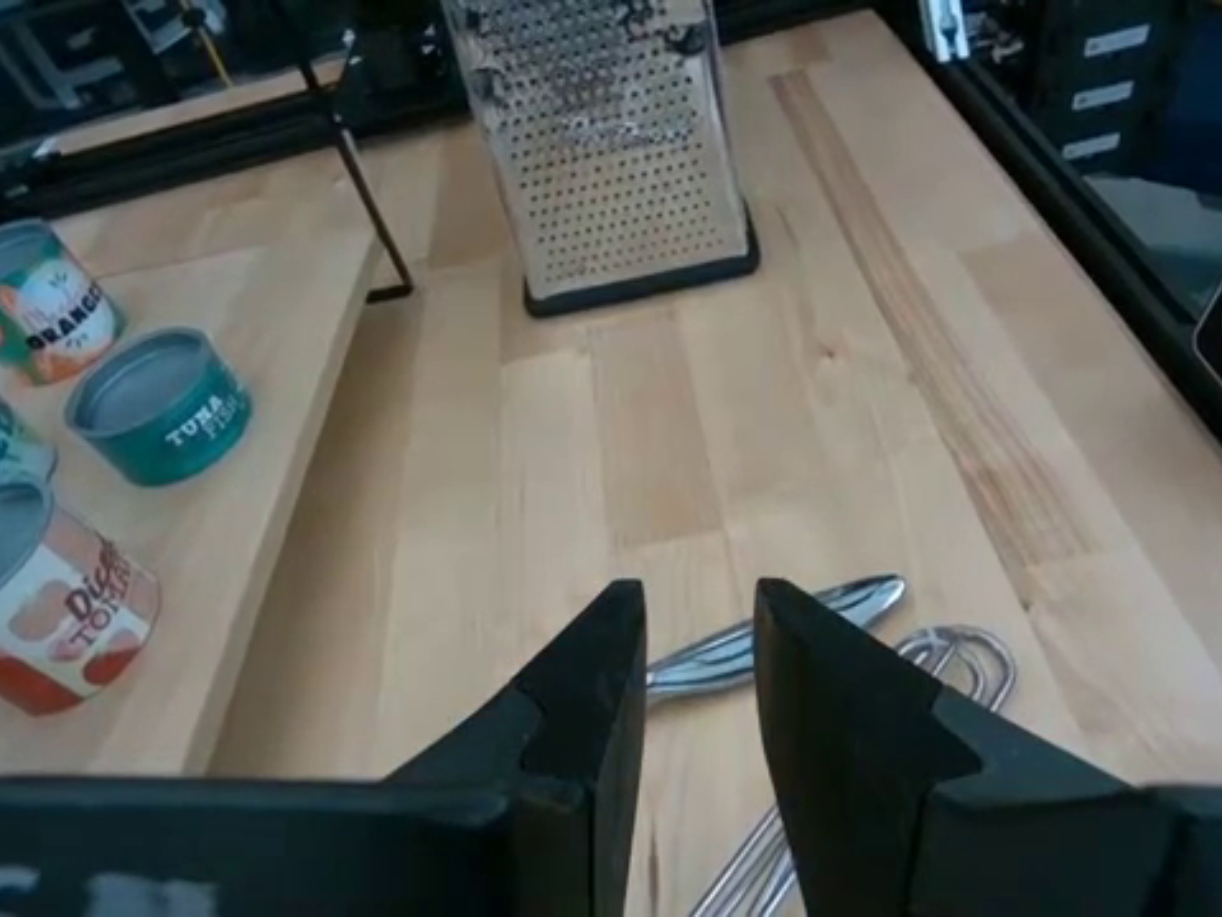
**If the metal grater stays put and the tomato can seen at x=3, y=594 is nudged sideways toward it, is the tomato can seen at x=3, y=594 nudged right or left?**
Right

**If the tomato can seen at x=3, y=594 were knocked straight sideways toward the farther of the photo's left and right edges, which edge would it head for, left or right?**
Right

**If this picture were rotated 180 degrees, would the teal tuna can seen at x=161, y=406 end up to the left or right of the metal grater?**
Right

**To get the teal tuna can seen at x=161, y=406 more centred, should the arm rotate the camera a bit right?**
No

